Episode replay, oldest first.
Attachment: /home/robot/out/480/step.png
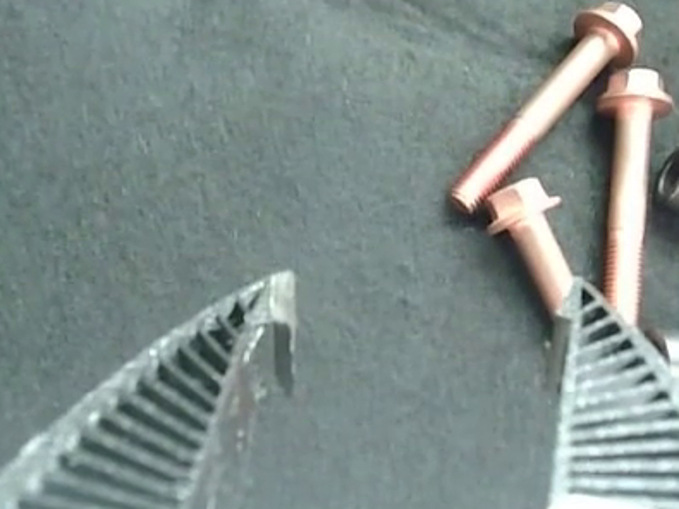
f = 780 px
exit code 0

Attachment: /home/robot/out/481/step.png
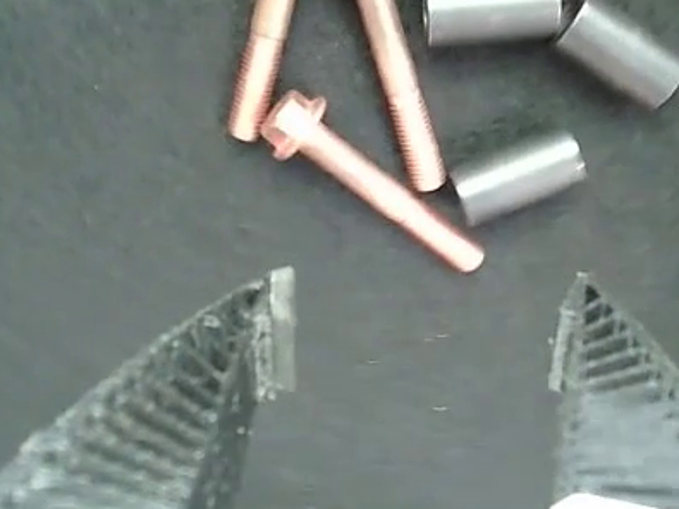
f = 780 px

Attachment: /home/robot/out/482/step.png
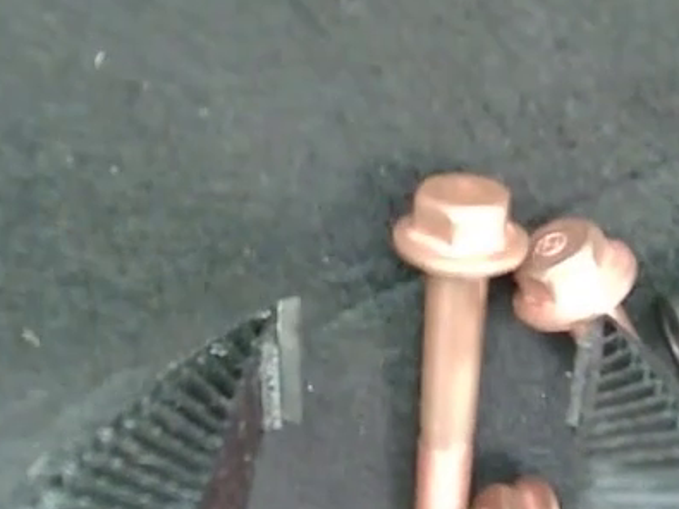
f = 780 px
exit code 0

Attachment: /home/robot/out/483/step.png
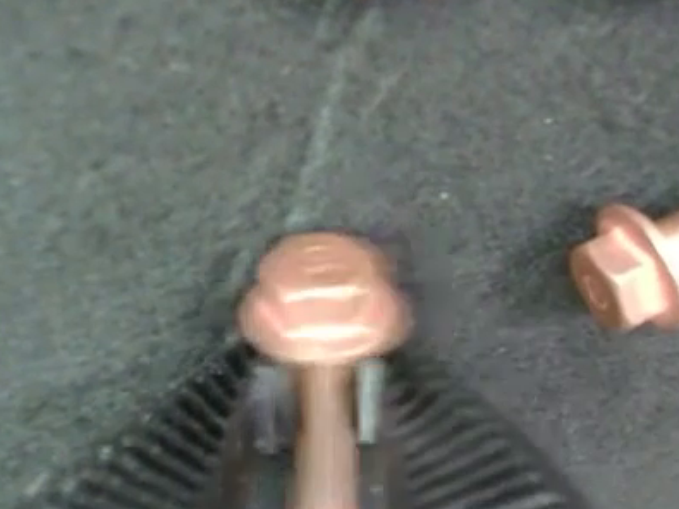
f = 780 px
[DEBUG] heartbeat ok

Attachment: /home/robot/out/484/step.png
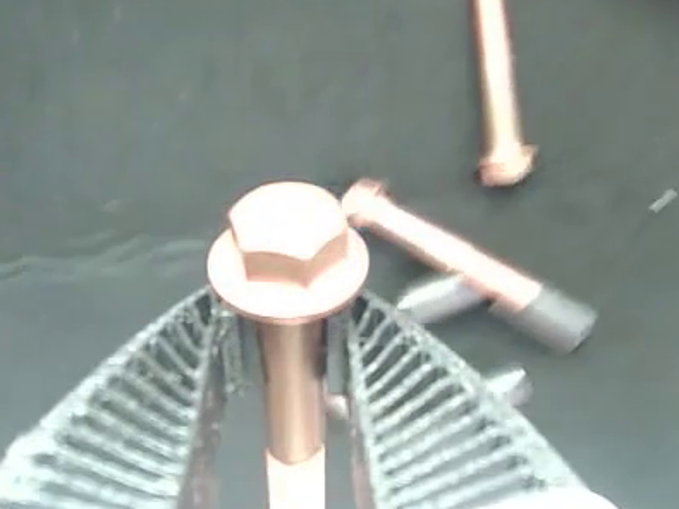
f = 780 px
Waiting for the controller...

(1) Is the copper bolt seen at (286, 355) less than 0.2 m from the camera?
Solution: yes
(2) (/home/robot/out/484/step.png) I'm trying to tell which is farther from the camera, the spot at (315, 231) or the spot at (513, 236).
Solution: Of the spot at (315, 231) and the spot at (513, 236), the one farther from the camera is the spot at (513, 236).
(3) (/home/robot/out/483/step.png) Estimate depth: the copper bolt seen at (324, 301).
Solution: The camera is separated from the copper bolt seen at (324, 301) by 0.105 m.
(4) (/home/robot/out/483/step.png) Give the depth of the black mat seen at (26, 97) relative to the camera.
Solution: The black mat seen at (26, 97) lies at roughly 0.097 m from the camera.
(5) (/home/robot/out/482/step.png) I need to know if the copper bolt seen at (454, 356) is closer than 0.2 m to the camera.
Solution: yes
